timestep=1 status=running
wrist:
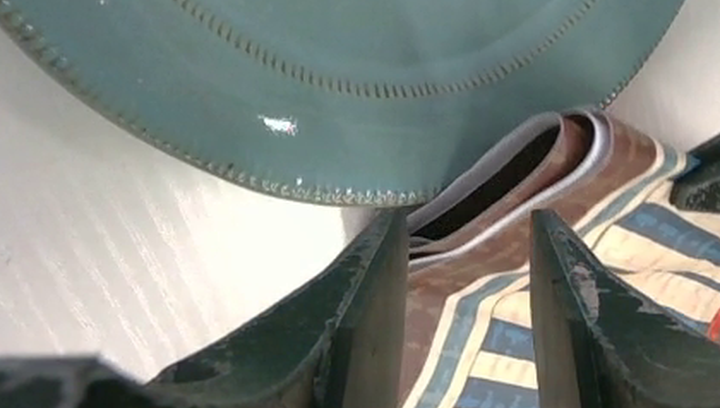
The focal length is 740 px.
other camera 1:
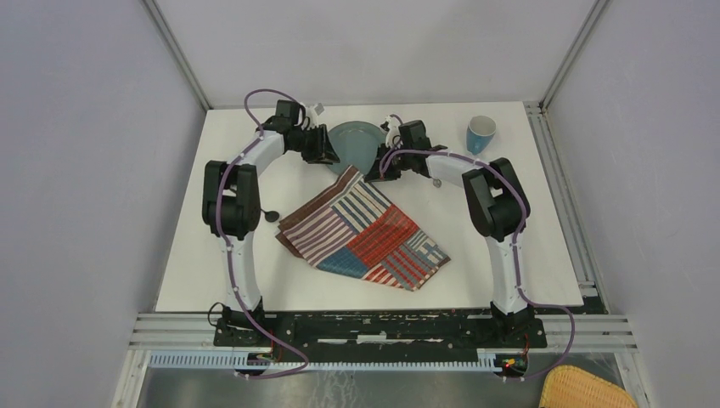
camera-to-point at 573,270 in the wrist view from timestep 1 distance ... 102 millimeters.
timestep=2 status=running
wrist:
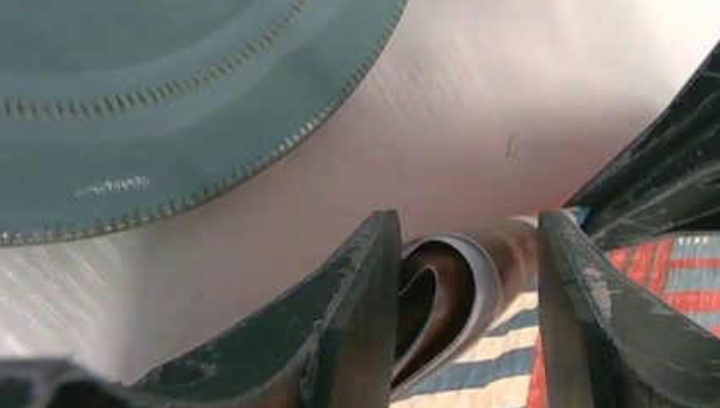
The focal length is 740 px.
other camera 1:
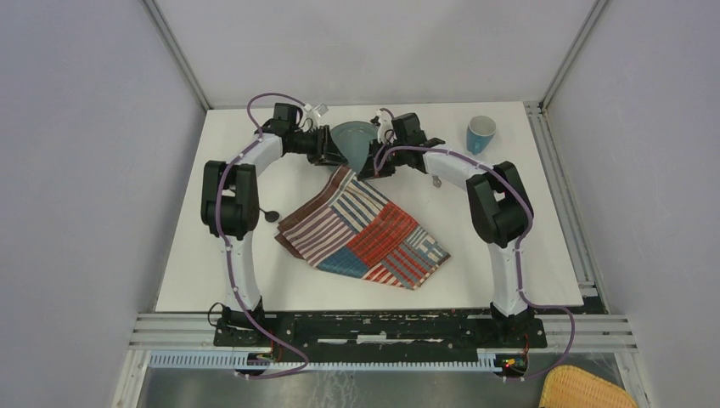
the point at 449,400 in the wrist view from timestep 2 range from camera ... 294 millimeters.
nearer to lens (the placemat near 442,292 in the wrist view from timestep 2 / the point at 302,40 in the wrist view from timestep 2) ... The placemat near 442,292 in the wrist view from timestep 2.
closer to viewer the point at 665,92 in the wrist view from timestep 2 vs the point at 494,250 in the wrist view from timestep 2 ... The point at 494,250 in the wrist view from timestep 2.
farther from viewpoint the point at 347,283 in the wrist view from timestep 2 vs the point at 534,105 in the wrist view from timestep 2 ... The point at 534,105 in the wrist view from timestep 2.
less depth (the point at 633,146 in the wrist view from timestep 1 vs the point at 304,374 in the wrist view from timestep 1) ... The point at 304,374 in the wrist view from timestep 1.
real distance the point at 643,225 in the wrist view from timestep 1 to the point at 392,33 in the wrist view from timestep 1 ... 108 millimeters.
